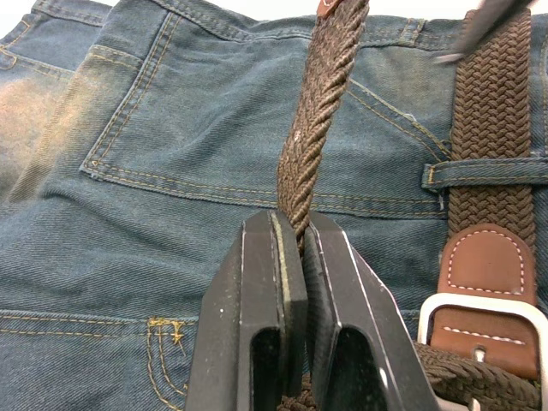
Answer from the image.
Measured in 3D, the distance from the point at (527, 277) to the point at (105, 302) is 185 mm.
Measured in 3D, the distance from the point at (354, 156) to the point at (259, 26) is 156 mm.
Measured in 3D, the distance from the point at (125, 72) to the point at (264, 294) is 236 mm.
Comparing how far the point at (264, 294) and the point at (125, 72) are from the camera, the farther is the point at (125, 72).
